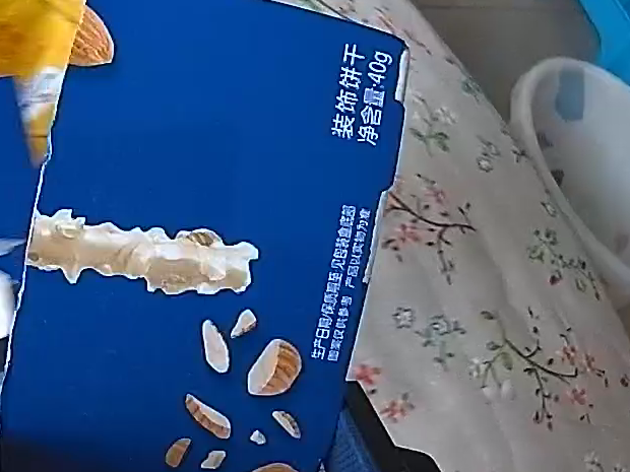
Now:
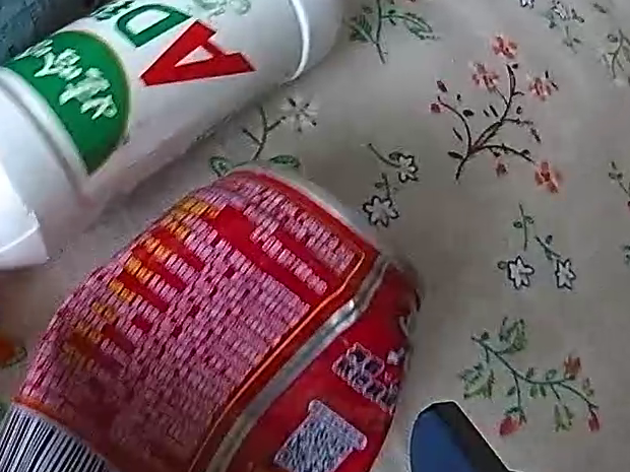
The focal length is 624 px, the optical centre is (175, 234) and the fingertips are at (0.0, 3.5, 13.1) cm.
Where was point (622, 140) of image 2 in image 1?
[477, 447]
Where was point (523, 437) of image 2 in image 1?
out of view
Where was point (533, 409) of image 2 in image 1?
out of view
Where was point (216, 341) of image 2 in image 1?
out of view
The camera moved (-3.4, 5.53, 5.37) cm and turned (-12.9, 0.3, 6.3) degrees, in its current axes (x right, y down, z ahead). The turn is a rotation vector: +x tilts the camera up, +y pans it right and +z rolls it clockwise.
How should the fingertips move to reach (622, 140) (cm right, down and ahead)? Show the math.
In image 1: (477, 447)
Lens distortion: too large to triangulate
Depth by eye ≈ 18.0 cm
Right of the camera ≈ 16.1 cm
Down from the camera ≈ -3.4 cm
From the fingertips = (right, down, depth) - fingertips = (16.1, -3.4, 18.0) - (0.0, 3.5, 13.1) = (16.1, -6.9, 4.9) cm
Would the fingertips close on that exact spot? no
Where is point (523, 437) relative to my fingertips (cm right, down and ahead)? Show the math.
In image 1: out of view, so can't triangulate
Depth by eye ≈ 14.3 cm
Right of the camera ≈ 9.4 cm
Down from the camera ≈ 5.5 cm
From the fingertips = (right, down, depth) - fingertips = (9.4, 5.5, 14.3) - (0.0, 3.5, 13.1) = (9.4, 2.0, 1.2) cm
Would the fingertips close on that exact spot? no
